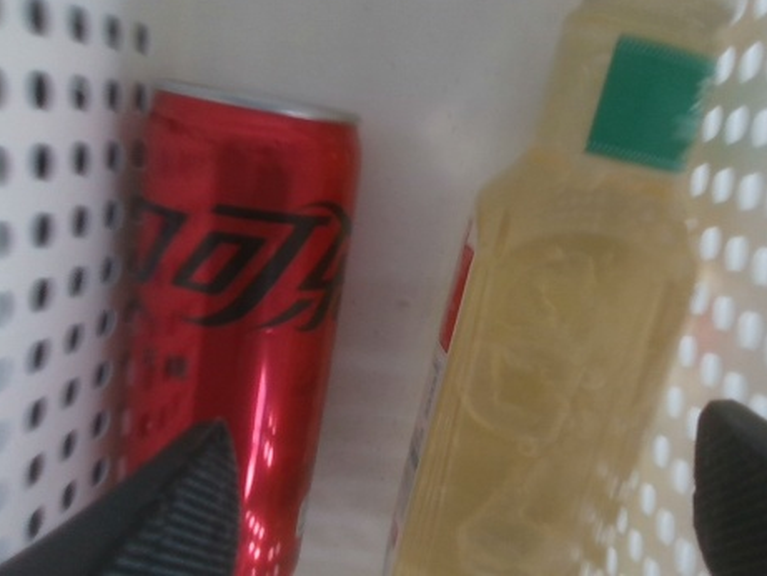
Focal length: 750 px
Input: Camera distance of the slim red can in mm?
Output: Approximately 197 mm.
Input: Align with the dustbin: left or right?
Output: Left.
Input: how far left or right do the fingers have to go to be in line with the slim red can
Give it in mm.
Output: Left by 58 mm.
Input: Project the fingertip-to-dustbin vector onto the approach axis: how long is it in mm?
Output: Approximately 67 mm.
